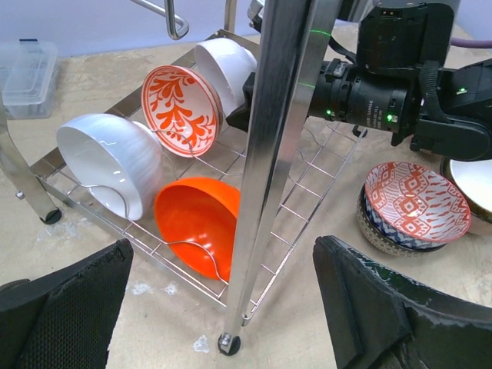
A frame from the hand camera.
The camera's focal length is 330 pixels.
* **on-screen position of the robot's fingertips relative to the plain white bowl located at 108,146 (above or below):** below
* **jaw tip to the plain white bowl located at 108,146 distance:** 8 inches
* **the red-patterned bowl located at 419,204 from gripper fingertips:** 14 inches
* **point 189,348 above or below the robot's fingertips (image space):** below
